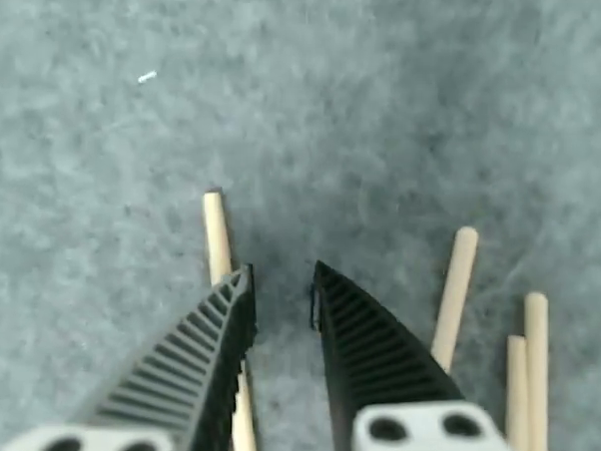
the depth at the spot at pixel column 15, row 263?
13.0 cm
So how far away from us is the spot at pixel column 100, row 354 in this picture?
13.1 cm
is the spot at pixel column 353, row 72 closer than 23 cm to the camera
yes
